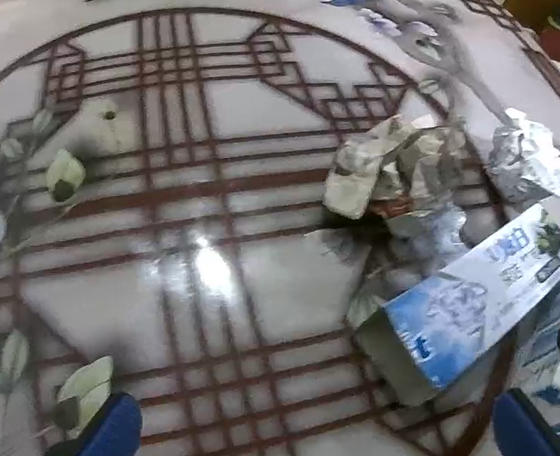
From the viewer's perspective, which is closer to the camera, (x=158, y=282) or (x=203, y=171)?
(x=158, y=282)

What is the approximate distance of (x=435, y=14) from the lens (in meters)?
0.436

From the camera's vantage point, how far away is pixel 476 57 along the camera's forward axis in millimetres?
400

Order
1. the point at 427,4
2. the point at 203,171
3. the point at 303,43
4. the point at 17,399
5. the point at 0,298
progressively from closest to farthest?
the point at 17,399 < the point at 0,298 < the point at 203,171 < the point at 303,43 < the point at 427,4

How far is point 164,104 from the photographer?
0.955ft

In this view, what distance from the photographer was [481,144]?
322 millimetres

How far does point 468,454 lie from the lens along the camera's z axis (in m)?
0.193

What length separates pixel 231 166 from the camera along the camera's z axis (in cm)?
27.0

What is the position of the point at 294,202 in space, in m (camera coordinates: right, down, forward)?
(0.009, -0.016, 0.262)

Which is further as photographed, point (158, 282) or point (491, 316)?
point (158, 282)

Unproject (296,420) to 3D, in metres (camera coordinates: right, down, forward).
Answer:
(0.007, 0.092, 0.195)

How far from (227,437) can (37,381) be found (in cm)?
10.0

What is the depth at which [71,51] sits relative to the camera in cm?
31.5

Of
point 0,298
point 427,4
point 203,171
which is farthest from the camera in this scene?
point 427,4

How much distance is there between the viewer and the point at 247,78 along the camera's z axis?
31.7 cm

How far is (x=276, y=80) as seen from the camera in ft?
1.050

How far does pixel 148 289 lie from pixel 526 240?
0.705 feet

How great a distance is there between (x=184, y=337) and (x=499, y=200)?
0.237 metres

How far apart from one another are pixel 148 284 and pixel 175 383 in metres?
0.055

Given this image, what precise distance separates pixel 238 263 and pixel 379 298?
0.263ft

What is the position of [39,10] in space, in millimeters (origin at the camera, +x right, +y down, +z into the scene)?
(-240, -219, 346)

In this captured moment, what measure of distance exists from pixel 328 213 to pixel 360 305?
2.38 inches

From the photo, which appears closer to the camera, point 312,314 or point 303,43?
point 312,314
